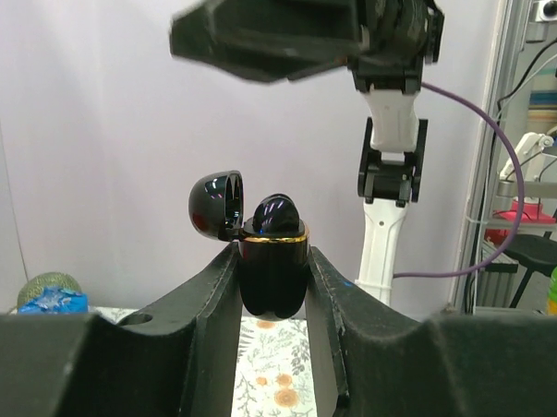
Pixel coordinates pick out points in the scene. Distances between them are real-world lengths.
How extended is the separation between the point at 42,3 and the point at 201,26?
77.4 centimetres

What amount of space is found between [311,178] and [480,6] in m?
0.446

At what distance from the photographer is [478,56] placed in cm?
68.4

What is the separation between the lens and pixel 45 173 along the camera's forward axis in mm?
820

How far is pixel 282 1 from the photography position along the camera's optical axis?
0.168m

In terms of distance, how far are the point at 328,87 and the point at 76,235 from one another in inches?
26.47

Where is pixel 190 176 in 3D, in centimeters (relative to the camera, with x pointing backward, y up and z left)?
(-79.3, 7.0, 19.2)

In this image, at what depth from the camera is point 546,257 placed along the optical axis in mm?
1444

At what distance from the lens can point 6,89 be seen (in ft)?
2.534

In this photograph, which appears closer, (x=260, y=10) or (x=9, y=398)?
(x=9, y=398)

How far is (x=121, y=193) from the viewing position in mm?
818

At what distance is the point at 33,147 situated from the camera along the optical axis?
2.639 feet

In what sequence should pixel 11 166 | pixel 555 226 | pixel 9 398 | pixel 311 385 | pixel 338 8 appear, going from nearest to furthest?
pixel 9 398, pixel 338 8, pixel 311 385, pixel 11 166, pixel 555 226

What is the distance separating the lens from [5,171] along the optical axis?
82.0cm

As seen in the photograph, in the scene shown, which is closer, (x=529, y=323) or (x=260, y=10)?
(x=529, y=323)

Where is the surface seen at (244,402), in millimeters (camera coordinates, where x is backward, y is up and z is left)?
(-579, -313, 55)

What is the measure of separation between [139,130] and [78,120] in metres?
0.138

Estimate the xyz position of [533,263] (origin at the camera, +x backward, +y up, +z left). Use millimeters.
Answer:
(-1429, -219, -1014)

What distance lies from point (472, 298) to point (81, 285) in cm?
91.6

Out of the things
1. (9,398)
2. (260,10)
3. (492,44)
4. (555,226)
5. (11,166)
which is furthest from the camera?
(555,226)

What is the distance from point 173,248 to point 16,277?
0.398 m

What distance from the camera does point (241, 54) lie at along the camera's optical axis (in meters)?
0.187

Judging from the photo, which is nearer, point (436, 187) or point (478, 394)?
point (478, 394)
